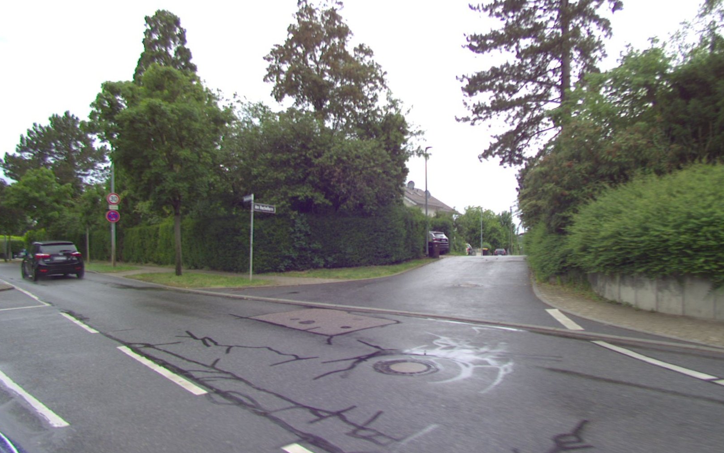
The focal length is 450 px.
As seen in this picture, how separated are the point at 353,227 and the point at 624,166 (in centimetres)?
1075

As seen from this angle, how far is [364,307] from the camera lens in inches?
409

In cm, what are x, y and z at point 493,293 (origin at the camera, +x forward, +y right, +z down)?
(1169, 347, 171)

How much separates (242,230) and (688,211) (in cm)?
1557

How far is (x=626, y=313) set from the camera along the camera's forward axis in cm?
828

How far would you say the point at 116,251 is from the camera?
30929 mm

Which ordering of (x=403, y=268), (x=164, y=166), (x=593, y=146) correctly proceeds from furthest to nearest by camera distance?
(x=403, y=268) → (x=164, y=166) → (x=593, y=146)

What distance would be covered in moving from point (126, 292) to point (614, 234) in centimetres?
1402

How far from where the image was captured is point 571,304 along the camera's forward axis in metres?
9.52

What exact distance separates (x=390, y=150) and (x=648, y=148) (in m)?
12.2

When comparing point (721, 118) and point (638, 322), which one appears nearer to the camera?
point (638, 322)

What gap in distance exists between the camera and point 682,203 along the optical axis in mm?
8232

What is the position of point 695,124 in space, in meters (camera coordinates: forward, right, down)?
(11.50, 8.73, -2.60)

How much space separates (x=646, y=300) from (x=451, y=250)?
23638 millimetres

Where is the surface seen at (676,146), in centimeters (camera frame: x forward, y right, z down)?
(1123, 802, -198)

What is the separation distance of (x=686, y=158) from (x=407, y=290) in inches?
328

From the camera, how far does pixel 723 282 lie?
7573 millimetres

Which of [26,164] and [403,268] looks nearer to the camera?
[403,268]

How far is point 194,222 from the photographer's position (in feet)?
78.4

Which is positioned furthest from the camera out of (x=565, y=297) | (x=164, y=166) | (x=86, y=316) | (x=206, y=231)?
(x=206, y=231)

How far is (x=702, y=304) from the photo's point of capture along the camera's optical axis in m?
7.82

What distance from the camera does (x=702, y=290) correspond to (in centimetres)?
783

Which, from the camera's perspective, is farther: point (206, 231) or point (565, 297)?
point (206, 231)
